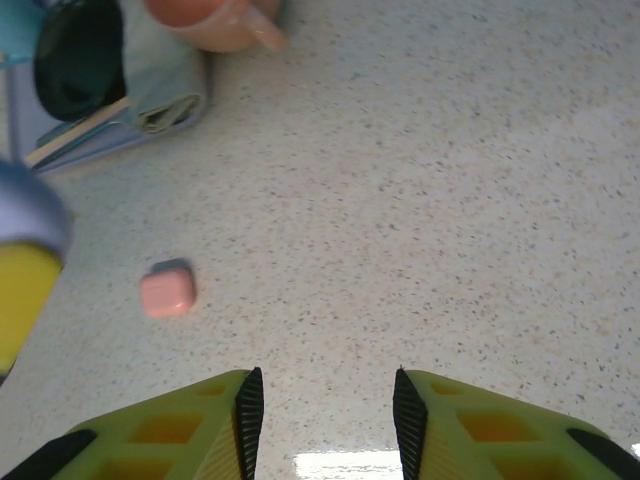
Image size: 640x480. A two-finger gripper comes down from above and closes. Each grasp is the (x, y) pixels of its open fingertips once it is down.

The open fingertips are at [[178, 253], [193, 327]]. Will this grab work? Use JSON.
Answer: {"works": true}

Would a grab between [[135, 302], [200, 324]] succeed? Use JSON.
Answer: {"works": false, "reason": "slips"}

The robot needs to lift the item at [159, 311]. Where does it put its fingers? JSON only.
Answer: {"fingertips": [[168, 261], [177, 325]]}

